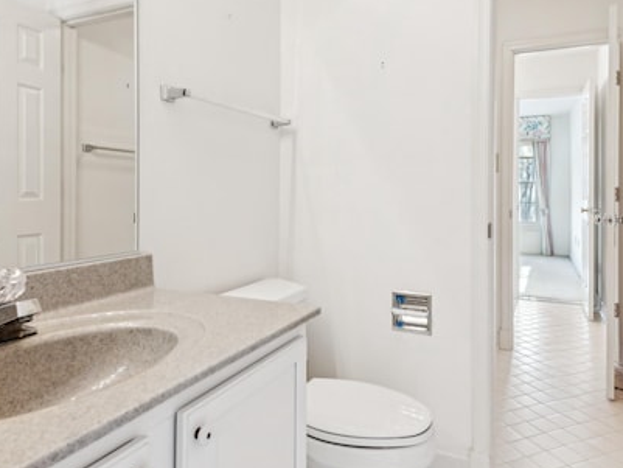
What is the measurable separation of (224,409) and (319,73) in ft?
4.89

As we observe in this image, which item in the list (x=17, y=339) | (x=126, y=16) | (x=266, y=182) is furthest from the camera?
(x=266, y=182)

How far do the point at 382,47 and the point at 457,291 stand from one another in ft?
3.27

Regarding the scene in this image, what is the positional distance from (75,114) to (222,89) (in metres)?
0.59

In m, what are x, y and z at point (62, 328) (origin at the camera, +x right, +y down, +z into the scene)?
(-0.51, 0.19, 1.02)

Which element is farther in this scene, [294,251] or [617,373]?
[617,373]

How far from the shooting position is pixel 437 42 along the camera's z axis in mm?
1721

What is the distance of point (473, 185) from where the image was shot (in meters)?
1.71

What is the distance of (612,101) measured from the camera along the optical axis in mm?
2425

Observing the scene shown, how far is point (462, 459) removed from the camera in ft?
5.90

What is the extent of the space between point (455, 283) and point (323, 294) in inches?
22.1

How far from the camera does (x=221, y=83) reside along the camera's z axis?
1.71m

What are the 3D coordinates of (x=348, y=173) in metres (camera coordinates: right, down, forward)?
(0.16, -0.25, 1.94)

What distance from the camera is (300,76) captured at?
2.00 meters

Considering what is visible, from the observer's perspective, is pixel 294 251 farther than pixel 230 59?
Yes

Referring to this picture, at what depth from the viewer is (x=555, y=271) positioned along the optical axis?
6115 millimetres

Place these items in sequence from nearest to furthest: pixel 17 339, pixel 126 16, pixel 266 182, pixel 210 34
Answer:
pixel 17 339, pixel 126 16, pixel 210 34, pixel 266 182

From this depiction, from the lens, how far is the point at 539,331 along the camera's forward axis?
12.0 ft

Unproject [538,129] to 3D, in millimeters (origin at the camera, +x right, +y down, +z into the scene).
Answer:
(3824, -1755, 7620)

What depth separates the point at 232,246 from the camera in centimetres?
183

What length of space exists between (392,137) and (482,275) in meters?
0.63

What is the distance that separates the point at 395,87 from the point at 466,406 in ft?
4.07

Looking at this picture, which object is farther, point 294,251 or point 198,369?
point 294,251
